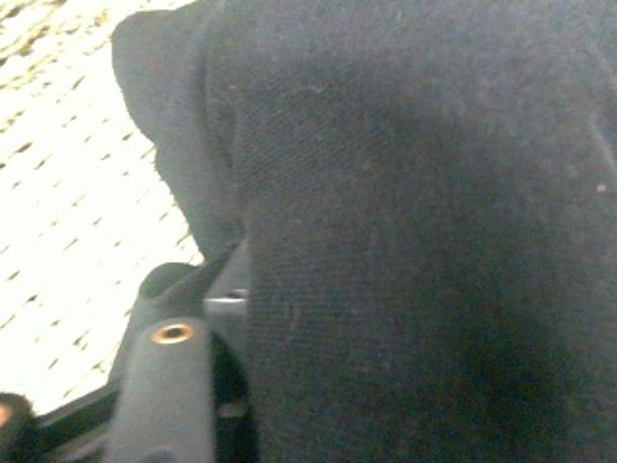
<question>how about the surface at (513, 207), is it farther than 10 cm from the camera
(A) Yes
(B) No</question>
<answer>B</answer>
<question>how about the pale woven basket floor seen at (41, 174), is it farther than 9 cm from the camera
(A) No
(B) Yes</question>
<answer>B</answer>
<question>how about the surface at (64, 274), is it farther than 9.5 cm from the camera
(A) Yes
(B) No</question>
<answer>A</answer>
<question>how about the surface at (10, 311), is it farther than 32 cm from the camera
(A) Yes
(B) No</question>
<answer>B</answer>
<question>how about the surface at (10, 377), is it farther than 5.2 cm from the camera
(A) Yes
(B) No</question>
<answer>A</answer>
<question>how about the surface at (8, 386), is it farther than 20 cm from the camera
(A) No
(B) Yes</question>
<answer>A</answer>
